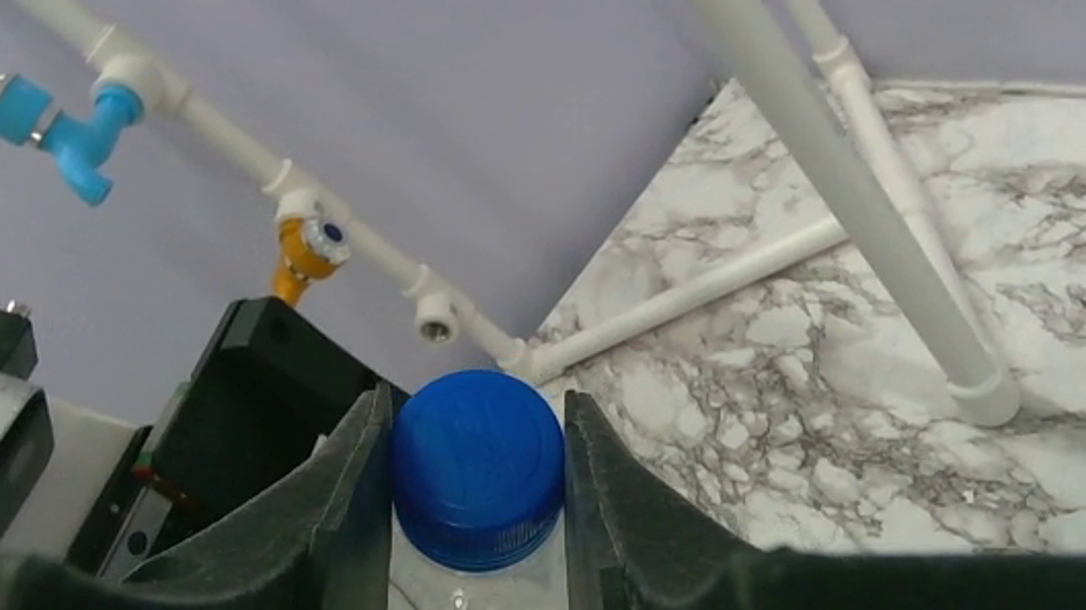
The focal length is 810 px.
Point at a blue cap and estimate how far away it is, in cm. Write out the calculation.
Pixel: (477, 438)
Edges: (478, 370), (478, 569)
Size in the image = 569 - 370 = 199 px
Actual size ~ 3.2 cm
Distance = focal length * actual size / size in the image = 810 * 3.2 / 199 = 13.0 cm
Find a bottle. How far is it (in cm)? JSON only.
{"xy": [477, 537], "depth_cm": 12.1}
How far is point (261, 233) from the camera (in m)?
0.729
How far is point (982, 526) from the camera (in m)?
0.461
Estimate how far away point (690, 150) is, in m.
0.861
